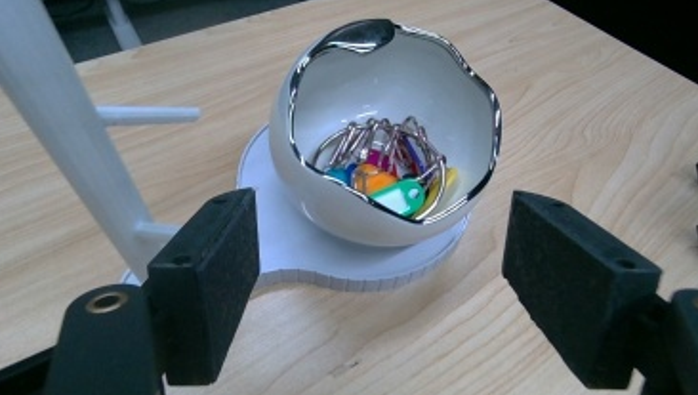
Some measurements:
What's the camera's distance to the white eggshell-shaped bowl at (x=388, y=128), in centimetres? 28.6 centimetres.
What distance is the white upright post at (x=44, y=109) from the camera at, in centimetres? 12.2 centimetres.
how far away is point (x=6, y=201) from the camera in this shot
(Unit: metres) 0.276 metres.
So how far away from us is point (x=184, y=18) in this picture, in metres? 1.524 metres.
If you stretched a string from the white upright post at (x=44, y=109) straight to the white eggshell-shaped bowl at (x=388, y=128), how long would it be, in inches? 8.0 inches.
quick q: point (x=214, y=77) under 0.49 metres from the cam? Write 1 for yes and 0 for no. 1
